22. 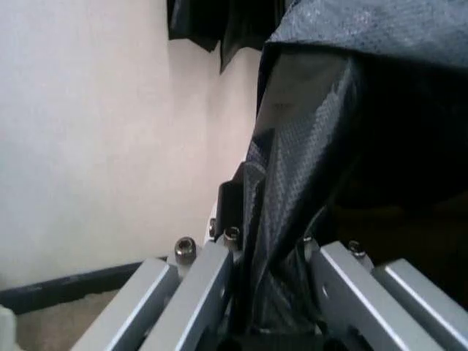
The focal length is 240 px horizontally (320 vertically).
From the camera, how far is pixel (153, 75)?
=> 34.3 centimeters
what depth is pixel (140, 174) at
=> 41.3 centimeters
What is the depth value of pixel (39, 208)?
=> 38.1 centimeters
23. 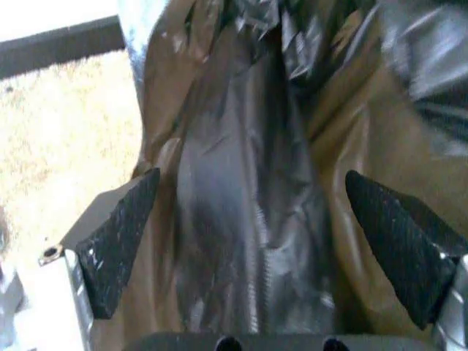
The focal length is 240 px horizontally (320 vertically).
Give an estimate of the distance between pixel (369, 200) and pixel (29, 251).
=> 43.1 centimeters
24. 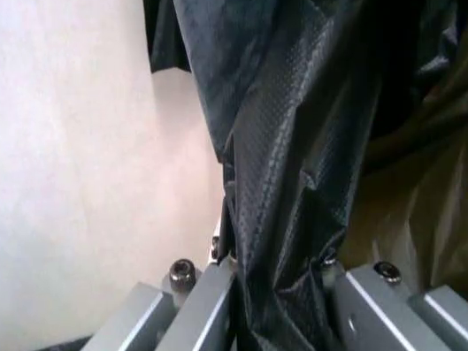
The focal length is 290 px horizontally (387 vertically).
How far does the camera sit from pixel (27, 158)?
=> 32.5 centimeters
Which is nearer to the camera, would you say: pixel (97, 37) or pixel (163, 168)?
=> Pixel (97, 37)
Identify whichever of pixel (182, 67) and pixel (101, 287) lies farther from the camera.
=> Pixel (101, 287)
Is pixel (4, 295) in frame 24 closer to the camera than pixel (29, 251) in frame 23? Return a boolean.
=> False
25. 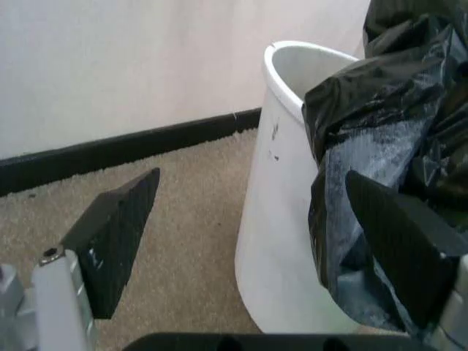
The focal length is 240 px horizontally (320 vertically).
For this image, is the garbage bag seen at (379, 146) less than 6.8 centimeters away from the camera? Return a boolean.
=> False
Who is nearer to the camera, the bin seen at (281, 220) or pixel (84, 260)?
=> Pixel (84, 260)
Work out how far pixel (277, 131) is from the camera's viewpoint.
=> 23.9 centimeters
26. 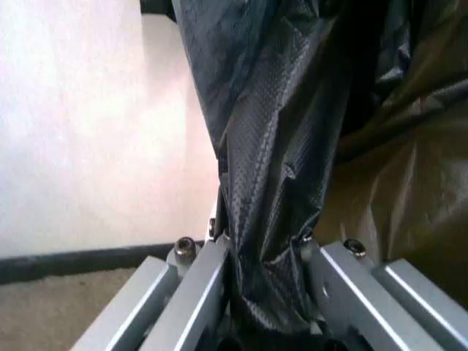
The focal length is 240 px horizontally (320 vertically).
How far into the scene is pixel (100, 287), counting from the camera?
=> 47.7 centimeters
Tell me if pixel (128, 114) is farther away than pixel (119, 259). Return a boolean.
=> False
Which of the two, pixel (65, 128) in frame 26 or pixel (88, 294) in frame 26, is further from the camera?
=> Pixel (88, 294) in frame 26
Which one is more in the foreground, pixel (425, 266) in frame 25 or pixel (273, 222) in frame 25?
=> Pixel (425, 266) in frame 25
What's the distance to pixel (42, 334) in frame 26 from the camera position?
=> 41.0 centimeters
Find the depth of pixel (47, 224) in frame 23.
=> 34.7 centimeters
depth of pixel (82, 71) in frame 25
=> 39.3 centimeters
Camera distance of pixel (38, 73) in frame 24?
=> 28.8 centimeters
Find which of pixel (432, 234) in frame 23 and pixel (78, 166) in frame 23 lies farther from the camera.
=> Pixel (78, 166) in frame 23
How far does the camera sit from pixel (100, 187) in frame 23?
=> 36.4 centimeters
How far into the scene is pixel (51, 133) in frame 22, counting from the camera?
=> 33.5 centimeters
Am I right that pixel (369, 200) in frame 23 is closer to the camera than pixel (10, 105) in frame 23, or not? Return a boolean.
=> True
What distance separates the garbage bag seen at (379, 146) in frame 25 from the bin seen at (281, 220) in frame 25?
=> 13.9 centimeters
